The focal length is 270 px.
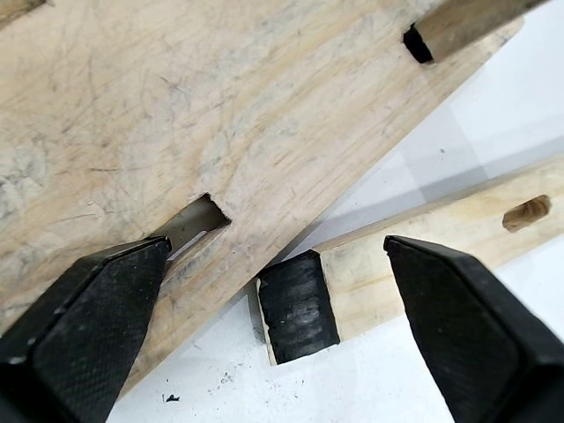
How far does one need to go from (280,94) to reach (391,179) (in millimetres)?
75

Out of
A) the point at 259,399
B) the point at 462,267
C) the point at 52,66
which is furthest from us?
the point at 259,399

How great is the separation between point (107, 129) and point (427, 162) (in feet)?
0.500

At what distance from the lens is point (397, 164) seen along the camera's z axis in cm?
14.5

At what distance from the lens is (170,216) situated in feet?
0.322

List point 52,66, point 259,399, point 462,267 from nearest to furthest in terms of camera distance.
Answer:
point 462,267 → point 52,66 → point 259,399

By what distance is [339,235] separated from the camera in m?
0.133

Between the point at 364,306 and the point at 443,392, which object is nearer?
the point at 443,392

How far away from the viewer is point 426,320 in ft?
0.251

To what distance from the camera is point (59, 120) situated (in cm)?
8.9

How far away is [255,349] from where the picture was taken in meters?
0.116

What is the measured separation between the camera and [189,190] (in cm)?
9.8

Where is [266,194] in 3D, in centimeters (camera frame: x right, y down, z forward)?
(-0.5, -1.3, 10.5)

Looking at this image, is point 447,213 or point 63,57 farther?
point 447,213

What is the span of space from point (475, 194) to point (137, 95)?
149 millimetres

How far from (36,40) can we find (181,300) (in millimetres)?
101

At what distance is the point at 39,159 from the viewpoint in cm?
8.6

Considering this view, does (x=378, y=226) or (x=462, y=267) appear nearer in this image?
(x=462, y=267)

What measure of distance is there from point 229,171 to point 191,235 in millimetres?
29

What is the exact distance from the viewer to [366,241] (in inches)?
4.52

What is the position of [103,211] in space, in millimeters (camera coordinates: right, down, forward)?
(-61, -6, 93)

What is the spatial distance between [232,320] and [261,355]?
2.0 centimetres

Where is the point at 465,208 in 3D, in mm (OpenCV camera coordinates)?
(87, -9, 125)
